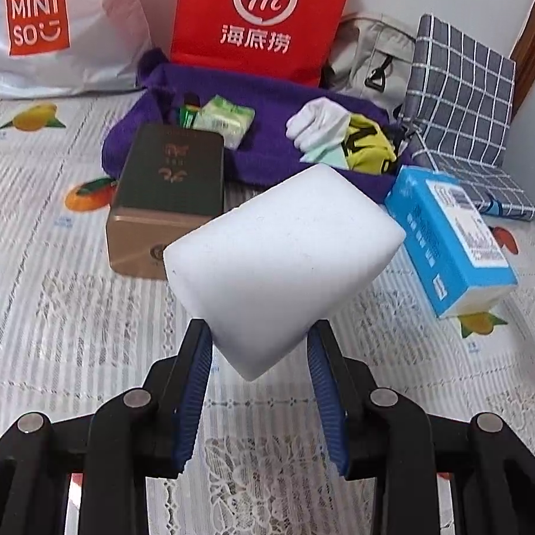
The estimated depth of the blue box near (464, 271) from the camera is 10.9 in.
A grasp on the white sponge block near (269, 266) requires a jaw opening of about 1.9 in.
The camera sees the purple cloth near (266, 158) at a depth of 13.5 in.
